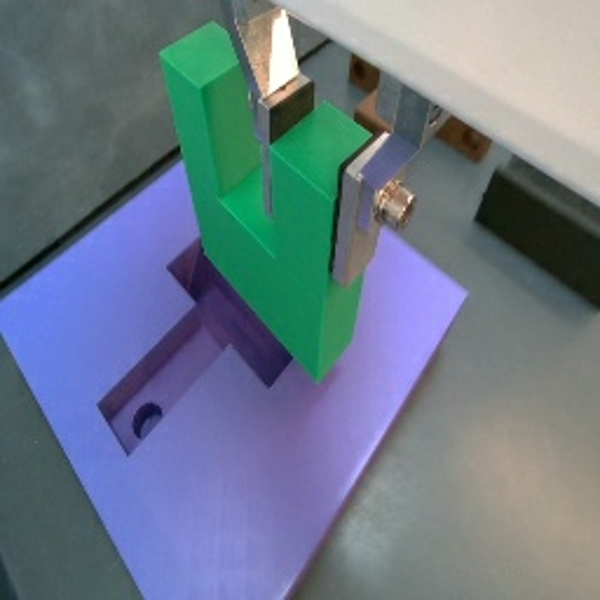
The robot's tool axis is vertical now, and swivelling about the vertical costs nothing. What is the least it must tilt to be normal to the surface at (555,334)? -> approximately 0 degrees
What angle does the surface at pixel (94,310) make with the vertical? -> approximately 89 degrees
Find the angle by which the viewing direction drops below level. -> approximately 54 degrees
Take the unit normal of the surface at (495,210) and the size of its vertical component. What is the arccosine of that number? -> approximately 89 degrees
